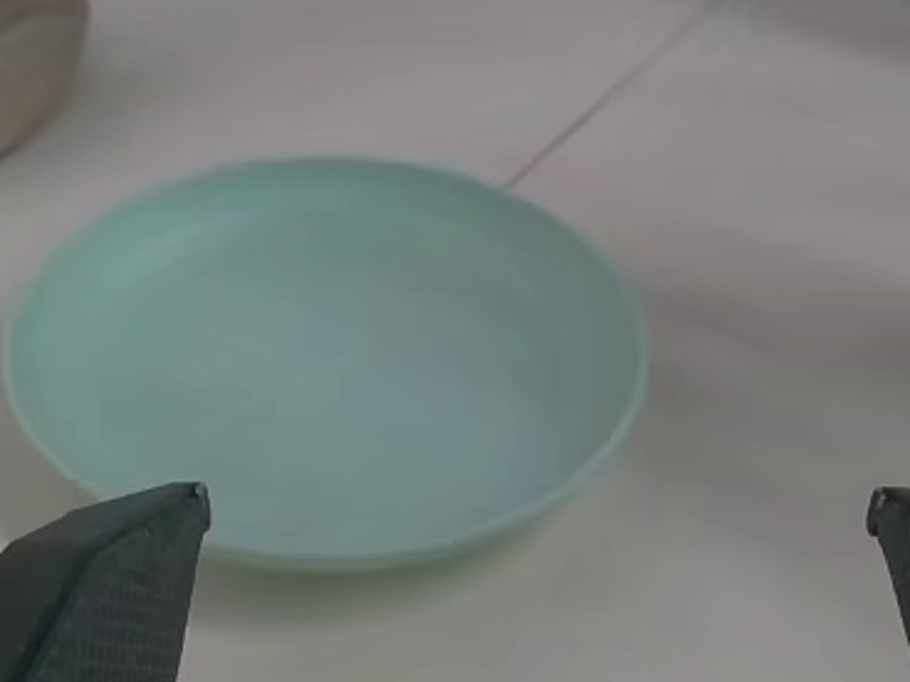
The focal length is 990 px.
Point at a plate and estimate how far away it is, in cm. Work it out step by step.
Location: (325, 354)
Edges: (1, 364), (646, 364)
Size in pixels = 646 - 1 = 645 px
Real size ≈ 20.6 cm
Depth = focal length · real size / size in pixels = 990 · 20.6 / 645 = 31.6 cm
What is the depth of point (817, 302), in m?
0.39
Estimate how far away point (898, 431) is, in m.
0.34
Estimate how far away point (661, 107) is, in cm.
51.4
